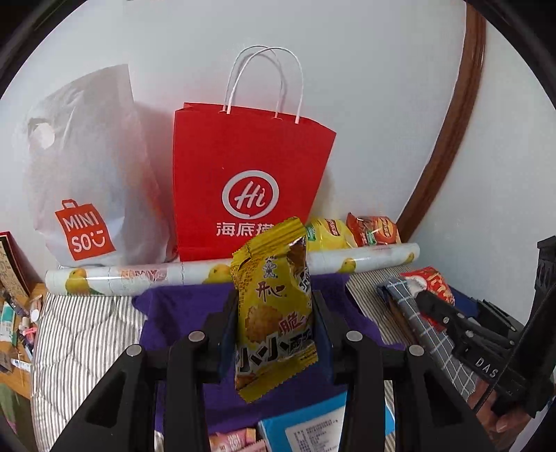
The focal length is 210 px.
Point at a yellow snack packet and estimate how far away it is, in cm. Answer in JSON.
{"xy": [275, 346], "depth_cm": 8.9}
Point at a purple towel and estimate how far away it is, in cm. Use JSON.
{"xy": [176, 311], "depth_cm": 28.6}
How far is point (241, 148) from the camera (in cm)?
25.4
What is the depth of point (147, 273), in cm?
27.2
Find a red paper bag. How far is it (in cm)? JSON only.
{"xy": [250, 168], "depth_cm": 27.7}
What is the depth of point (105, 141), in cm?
16.2
